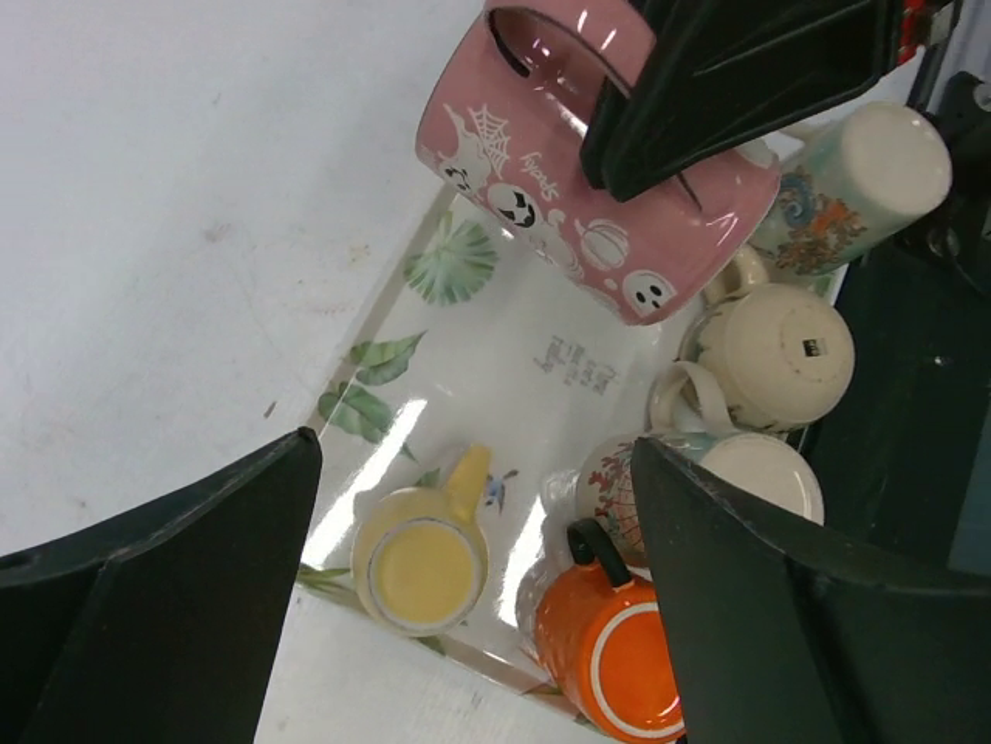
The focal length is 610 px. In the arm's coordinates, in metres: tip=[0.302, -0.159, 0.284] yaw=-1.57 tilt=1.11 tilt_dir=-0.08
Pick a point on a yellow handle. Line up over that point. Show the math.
Yellow handle: at (466, 484)
Where the gripper would land: (426, 485)
Gap right in the picture: about 0.021 m
Gap up in the picture: about 0.000 m
Picture right, in the arm's axes = (cos(yaw), sin(yaw)) = (cos(-1.57), sin(-1.57)) = (0.001, -1.000)
Picture up, in the arm's axes = (-sin(yaw), cos(yaw)) = (1.000, 0.001)
Move = gap right * picture right + gap up * picture up = 0.021 * (0.001, -1.000) + 0.000 * (1.000, 0.001) = (0.000, -0.021) m
Goal = tip + move = (0.302, -0.159) + (0.000, -0.021) = (0.302, -0.180) m
Distance to move = sqrt(0.000^2 + (-0.021)^2) = 0.021 m
Lined up already (within 0.02 m)? 0.021 >= 0.02, so no
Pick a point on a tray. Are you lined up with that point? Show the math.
Tray: at (500, 357)
Where the gripper would land: (426, 485)
Gap right in the picture: about 0.051 m
Gap up in the picture: about 0.092 m
Picture right, in the arm's axes = (cos(yaw), sin(yaw)) = (cos(-1.57), sin(-1.57)) = (0.001, -1.000)
Picture up, in the arm's axes = (-sin(yaw), cos(yaw)) = (1.000, 0.001)
Move = gap right * picture right + gap up * picture up = 0.051 * (0.001, -1.000) + 0.092 * (1.000, 0.001) = (0.092, -0.051) m
Goal = tip + move = (0.302, -0.159) + (0.092, -0.051) = (0.394, -0.210) m
Distance to move = sqrt(0.092^2 + (-0.051)^2) = 0.105 m
Lined up (within 0.02 m)? 0.105 >= 0.02, so no
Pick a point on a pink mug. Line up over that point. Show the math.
Pink mug: at (507, 115)
Where the gripper would land: (426, 485)
Gap right in the picture: about 0.011 m
Gap up in the picture: about 0.109 m
Picture right, in the arm's axes = (cos(yaw), sin(yaw)) = (cos(-1.57), sin(-1.57)) = (0.001, -1.000)
Picture up, in the arm's axes = (-sin(yaw), cos(yaw)) = (1.000, 0.001)
Move = gap right * picture right + gap up * picture up = 0.011 * (0.001, -1.000) + 0.109 * (1.000, 0.001) = (0.109, -0.011) m
Goal = tip + move = (0.302, -0.159) + (0.109, -0.011) = (0.411, -0.170) m
Distance to move = sqrt(0.109^2 + (-0.011)^2) = 0.110 m
Lined up already (within 0.02 m)? 0.110 >= 0.02, so no
